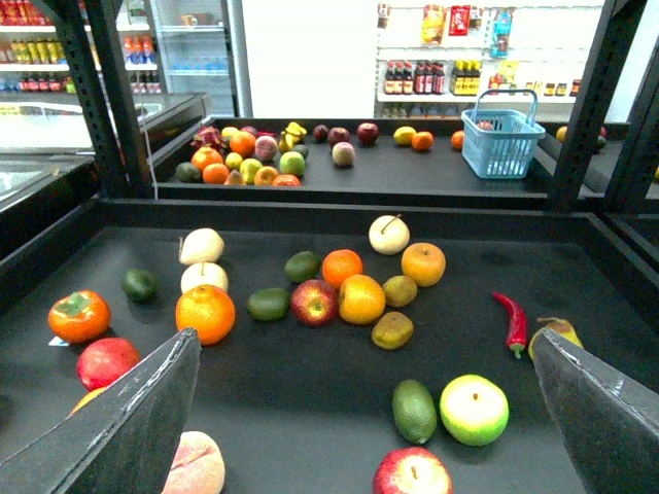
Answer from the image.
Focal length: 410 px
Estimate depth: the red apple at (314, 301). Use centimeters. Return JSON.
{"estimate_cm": 69.0}
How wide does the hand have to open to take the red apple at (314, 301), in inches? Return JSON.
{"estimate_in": 3.1}
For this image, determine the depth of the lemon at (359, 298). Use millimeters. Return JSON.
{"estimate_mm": 693}
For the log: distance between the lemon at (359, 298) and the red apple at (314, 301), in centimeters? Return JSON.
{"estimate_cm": 7.6}
